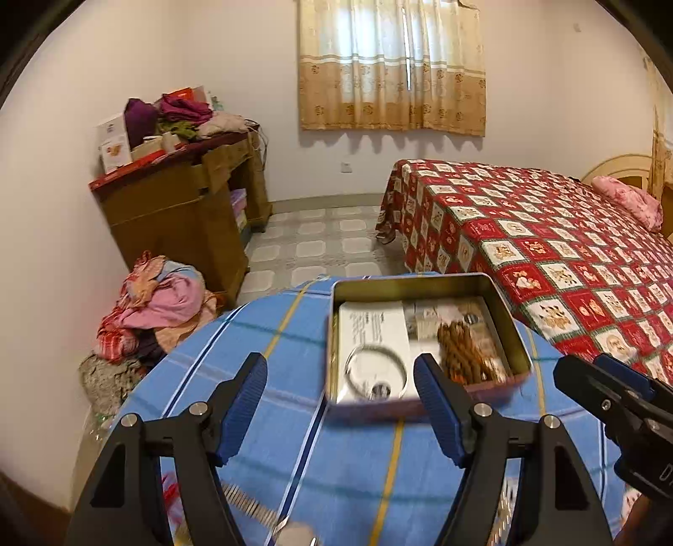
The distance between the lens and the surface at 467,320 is 30 cm.
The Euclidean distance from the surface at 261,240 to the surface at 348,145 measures 101 cm.
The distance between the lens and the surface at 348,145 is 182 cm.
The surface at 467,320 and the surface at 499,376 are 9 cm apart.
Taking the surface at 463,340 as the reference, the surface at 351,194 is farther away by 183 cm.
